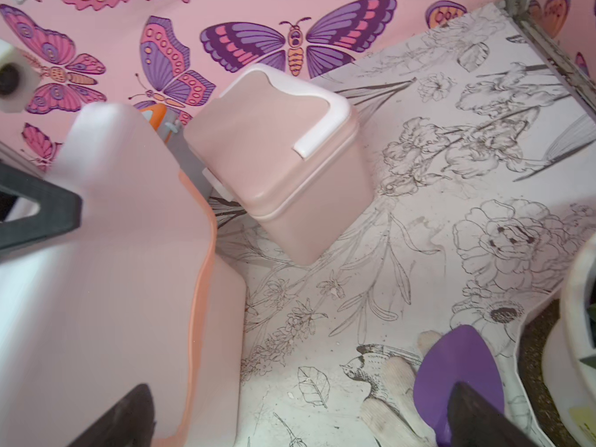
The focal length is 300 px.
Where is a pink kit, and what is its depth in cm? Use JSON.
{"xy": [275, 141], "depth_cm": 32.3}
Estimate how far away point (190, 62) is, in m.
0.636
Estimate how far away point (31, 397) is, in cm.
13.6
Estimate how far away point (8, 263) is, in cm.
14.8
